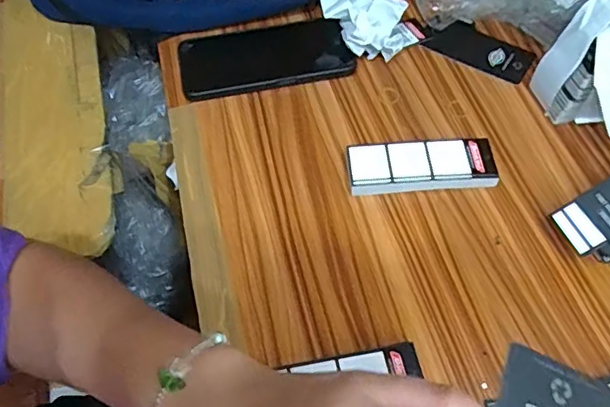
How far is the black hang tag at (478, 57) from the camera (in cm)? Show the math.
Endpoints: (424, 28), (529, 70)
True size ≈ 11.4 cm
Size in pixels = sqrt((529 - 424)^2 + (70 - 28)^2) = 113 px
Focal length ≈ 540 px
Distance = focal length * true size / size in pixels = 540 * 11.4 / 113 = 54.5 cm
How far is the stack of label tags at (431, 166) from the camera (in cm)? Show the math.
Endpoints: (347, 171), (494, 161)
True size ≈ 12.4 cm
Size in pixels = sqrt((494 - 347)^2 + (171 - 161)^2) = 147 px
Distance = focal length * true size / size in pixels = 540 * 12.4 / 147 = 45.6 cm
